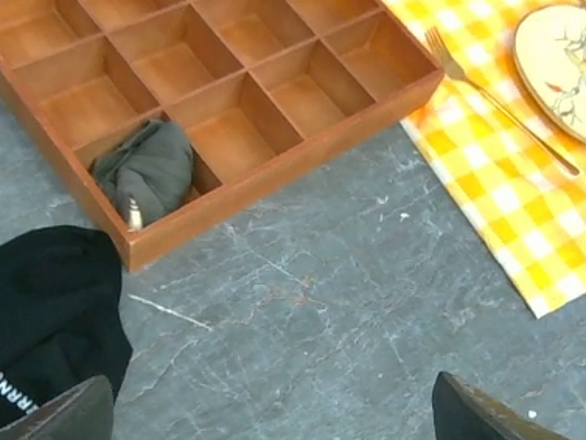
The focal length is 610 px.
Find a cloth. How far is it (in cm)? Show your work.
Pixel: (151, 165)
Endpoints: (112, 200), (190, 144)
Apparent size = √((190 - 112)² + (200 - 144)²) = 96 px
Actual size ≈ 7.4 cm
Distance from the camera = focal length · actual size / apparent size = 610 · 7.4 / 96 = 47.0 cm
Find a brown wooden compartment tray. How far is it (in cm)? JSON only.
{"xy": [251, 41], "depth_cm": 57.4}
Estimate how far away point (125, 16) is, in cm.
55.2
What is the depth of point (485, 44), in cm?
65.7
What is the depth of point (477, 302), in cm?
53.4
